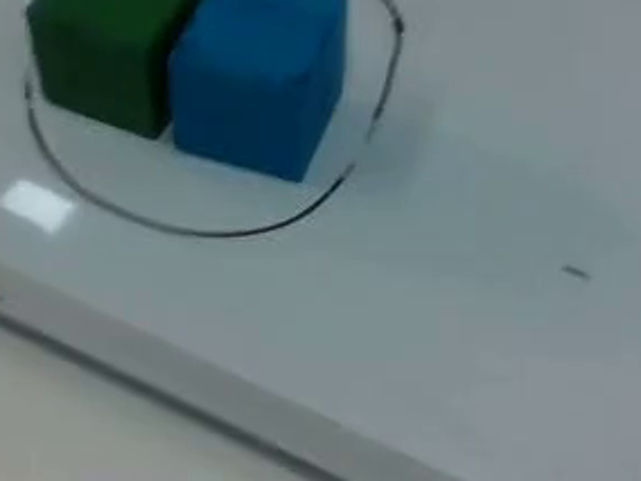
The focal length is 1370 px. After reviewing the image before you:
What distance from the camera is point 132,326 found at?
1.506 ft

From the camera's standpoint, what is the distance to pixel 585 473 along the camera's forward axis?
428mm

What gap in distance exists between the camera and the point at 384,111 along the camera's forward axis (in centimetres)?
52.0

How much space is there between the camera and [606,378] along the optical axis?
449 millimetres

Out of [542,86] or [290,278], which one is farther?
[542,86]

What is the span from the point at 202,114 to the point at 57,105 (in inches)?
2.59

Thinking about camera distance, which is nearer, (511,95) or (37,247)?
(37,247)

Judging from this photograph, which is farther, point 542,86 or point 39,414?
point 542,86

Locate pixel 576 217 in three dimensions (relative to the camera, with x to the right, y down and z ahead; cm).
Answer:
(8.8, -0.8, 48.9)

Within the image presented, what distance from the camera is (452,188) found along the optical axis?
49.7cm

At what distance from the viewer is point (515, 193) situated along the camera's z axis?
1.628 feet

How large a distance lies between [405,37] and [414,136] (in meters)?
0.053

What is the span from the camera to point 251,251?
1.570 ft

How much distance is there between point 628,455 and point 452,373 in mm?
58

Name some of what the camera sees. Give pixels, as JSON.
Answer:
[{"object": "ring", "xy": [145, 211]}]

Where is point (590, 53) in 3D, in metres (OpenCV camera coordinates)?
(0.102, -0.072, 0.540)

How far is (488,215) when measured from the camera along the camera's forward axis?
0.490 metres

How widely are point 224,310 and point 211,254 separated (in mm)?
25
